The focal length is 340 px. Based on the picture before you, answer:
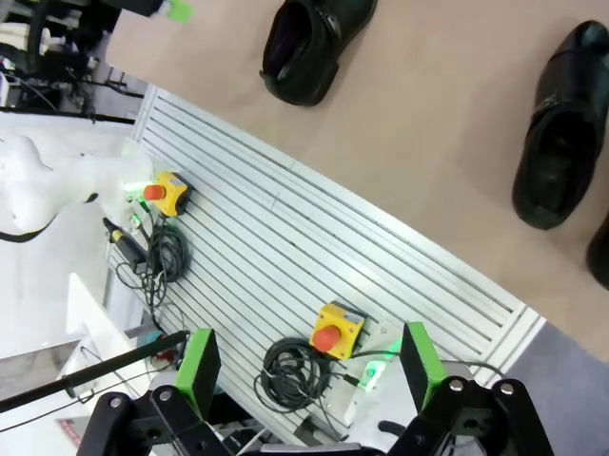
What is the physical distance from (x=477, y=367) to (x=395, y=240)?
265 mm

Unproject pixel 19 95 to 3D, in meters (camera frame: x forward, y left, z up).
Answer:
(2.202, 2.618, 1.292)

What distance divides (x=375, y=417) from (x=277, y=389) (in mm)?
316

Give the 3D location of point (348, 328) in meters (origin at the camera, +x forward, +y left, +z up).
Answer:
(0.563, -0.076, -0.156)

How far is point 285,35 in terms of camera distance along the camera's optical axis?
1.215ft

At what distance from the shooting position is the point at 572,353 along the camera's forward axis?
99.6 centimetres

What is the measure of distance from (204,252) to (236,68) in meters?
0.43

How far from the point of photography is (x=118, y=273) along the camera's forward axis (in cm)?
95.8

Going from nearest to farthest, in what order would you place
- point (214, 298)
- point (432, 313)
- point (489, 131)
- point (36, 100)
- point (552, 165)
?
point (552, 165)
point (489, 131)
point (432, 313)
point (214, 298)
point (36, 100)

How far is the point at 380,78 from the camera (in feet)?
1.35

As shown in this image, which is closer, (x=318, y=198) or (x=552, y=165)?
(x=552, y=165)

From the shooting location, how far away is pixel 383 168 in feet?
1.40

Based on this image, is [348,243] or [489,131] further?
[348,243]

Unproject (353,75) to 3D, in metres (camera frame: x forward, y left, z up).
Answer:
(0.429, -0.067, 0.215)

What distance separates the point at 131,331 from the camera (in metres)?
1.17

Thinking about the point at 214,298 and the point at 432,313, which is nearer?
the point at 432,313

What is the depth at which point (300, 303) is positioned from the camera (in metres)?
0.67

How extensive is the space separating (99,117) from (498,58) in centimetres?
111.7

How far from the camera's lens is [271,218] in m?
0.68

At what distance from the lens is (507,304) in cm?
48.3

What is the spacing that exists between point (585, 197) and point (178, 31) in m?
0.73

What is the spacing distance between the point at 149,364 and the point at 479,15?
3.266ft

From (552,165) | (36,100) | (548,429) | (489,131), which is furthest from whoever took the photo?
(36,100)
